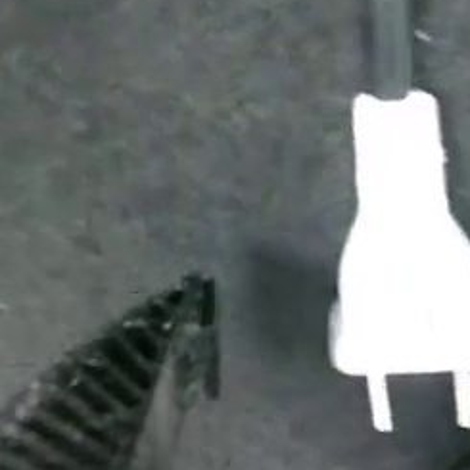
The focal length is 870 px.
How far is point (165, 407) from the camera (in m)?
0.108
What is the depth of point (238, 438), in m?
0.151
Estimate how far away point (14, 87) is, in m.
0.120
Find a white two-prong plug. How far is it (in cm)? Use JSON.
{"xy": [417, 311], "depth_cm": 12.4}
